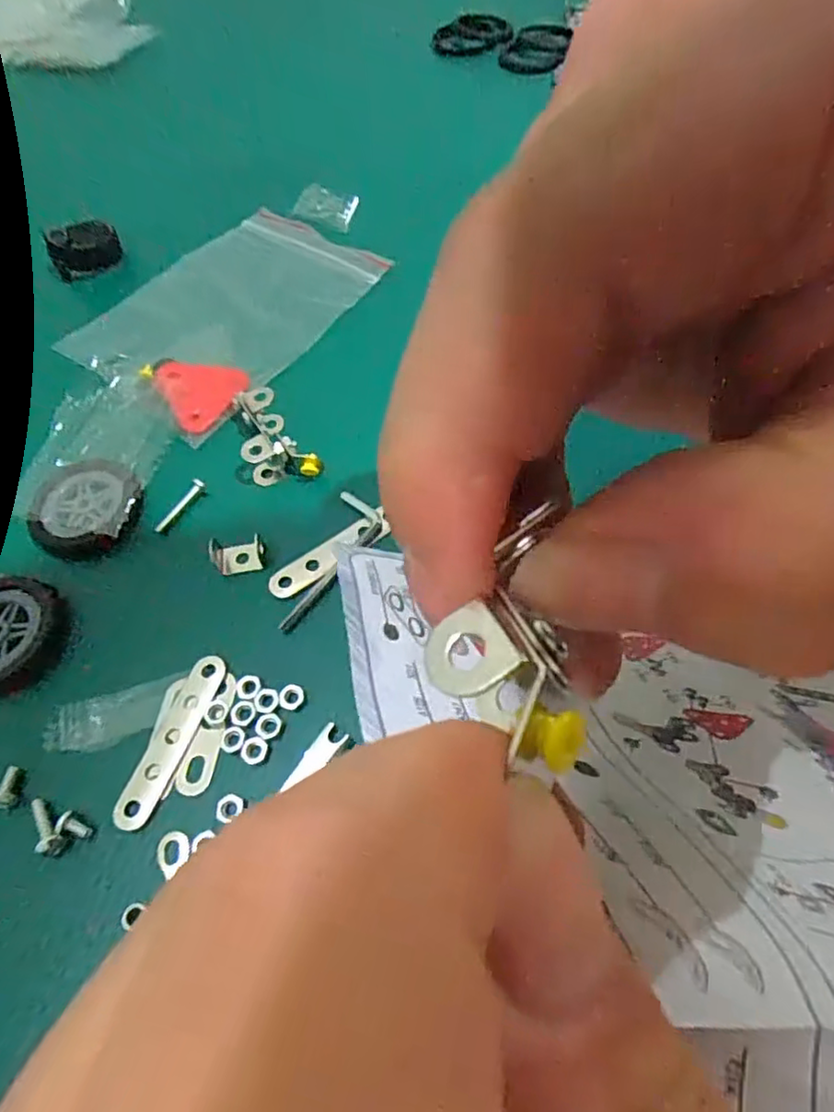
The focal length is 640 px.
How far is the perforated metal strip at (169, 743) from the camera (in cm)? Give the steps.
Edge pixels: (212, 655), (124, 831)
True span ≈ 5.4 cm
Span in the image = √((212 − 124)² + (831 − 655)²) = 197 px
Depth = focal length × true span / span in the image = 640 × 5.4 / 197 = 17.5 cm
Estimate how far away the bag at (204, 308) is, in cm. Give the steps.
Edge pixels: (56, 349), (390, 263)
True span ≈ 14.4 cm
Span in the image = √((390 − 56)² + (349 − 263)²) = 345 px
Depth = focal length × true span / span in the image = 640 × 14.4 / 345 = 26.7 cm
